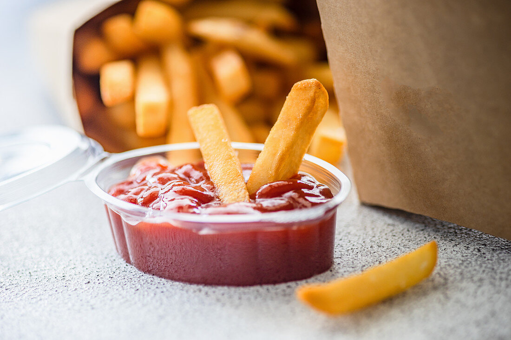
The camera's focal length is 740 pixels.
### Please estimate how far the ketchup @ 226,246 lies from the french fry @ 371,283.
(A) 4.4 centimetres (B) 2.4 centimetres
A

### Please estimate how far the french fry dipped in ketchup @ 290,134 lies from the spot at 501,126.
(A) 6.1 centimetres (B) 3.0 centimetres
A

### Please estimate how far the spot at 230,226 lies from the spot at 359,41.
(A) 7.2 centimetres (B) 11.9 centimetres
A

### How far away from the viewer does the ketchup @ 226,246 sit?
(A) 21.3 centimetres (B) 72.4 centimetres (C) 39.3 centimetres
A

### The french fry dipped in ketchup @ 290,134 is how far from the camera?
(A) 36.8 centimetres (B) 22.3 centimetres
B

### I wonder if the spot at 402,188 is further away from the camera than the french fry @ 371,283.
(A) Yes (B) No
A

